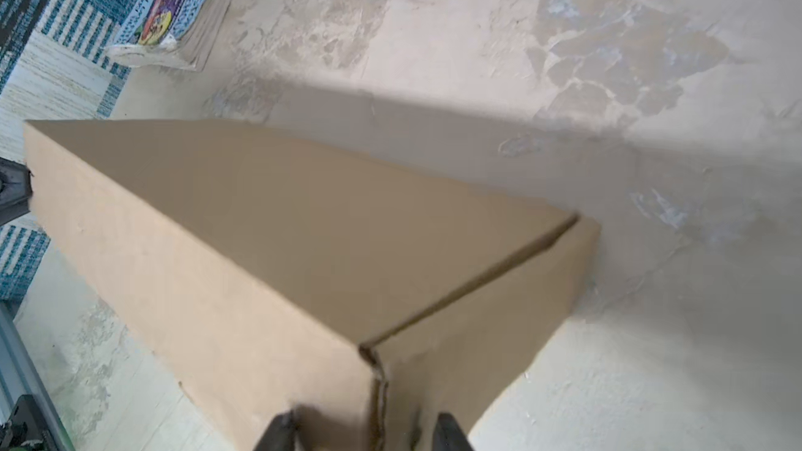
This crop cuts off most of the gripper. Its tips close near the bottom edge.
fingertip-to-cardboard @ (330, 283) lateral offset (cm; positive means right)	-0.7
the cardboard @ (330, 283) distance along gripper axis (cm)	2.2
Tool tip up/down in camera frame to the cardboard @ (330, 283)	up
